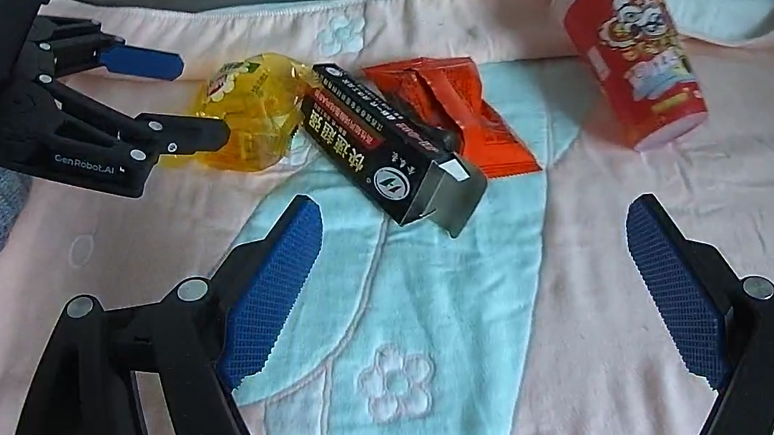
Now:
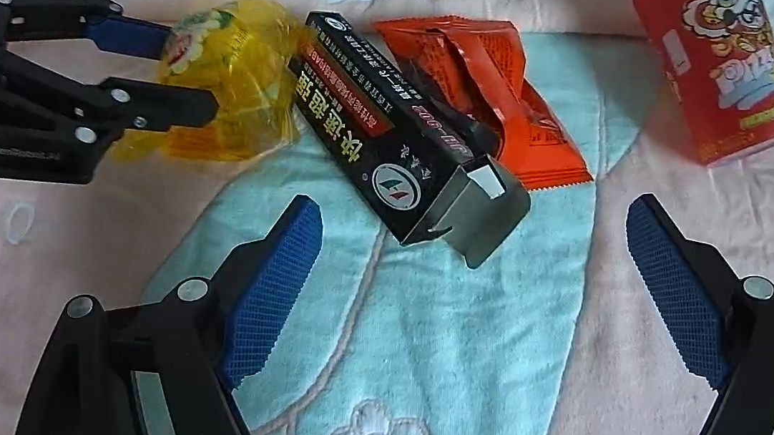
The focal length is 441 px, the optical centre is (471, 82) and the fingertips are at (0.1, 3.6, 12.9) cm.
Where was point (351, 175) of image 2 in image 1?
[358, 181]
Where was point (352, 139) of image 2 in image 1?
[356, 154]
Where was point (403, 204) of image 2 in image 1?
[397, 195]
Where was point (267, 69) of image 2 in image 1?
[278, 102]
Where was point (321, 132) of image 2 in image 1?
[332, 153]
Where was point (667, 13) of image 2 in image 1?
[589, 33]
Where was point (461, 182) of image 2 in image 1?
[438, 174]
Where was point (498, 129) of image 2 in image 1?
[460, 135]
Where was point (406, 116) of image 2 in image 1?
[392, 132]
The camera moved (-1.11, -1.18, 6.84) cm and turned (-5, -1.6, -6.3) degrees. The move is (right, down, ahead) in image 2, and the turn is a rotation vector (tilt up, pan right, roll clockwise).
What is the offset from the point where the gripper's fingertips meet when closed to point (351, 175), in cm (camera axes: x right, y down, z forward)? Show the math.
In image 1: (358, 181)
Lens distortion: small
With the camera's turn undone = (358, 181) rotated by (5, 1.6, 6.3) degrees = (365, 129)
Parallax in y = 129 - 175 = -46 px
Pixels from centre = 129 - 82 = 47 px
Depth = (focal length × move down - pixels from centre × move ahead) / parallax = (441 × (-1.18) - 47 × 6.84) / (-46) = (-520.38 - 321.48) / (-46) = -841.86 / (-46) = 18.3 cm
Right of the camera ≈ -5.2 cm
Down from the camera ≈ 4.0 cm
From the fingertips = (right, down, depth) - fingertips = (-5.2, 4.0, 18.3) - (0.1, 3.6, 12.9) = (-5.3, 0.4, 5.4) cm
Between the fingers? no
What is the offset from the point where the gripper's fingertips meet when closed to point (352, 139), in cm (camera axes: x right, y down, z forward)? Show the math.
In image 1: (356, 154)
Lens distortion: small
With the camera's turn undone = (356, 154) rotated by (5, 1.6, 6.3) degrees = (365, 103)
Parallax in y = 103 - 139 = -36 px
Pixels from centre = 103 - 82 = 21 px
Depth = (focal length × move down - pixels from centre × move ahead) / parallax = (441 × (-1.18) - 21 × 6.84) / (-36) = (-520.38 - 143.64) / (-36) = -664.02 / (-36) = 18.4 cm
Right of the camera ≈ -5.1 cm
Down from the camera ≈ 2.5 cm
From the fingertips = (right, down, depth) - fingertips = (-5.1, 2.5, 18.4) - (0.1, 3.6, 12.9) = (-5.2, -1.1, 5.5) cm
Between the fingers? no
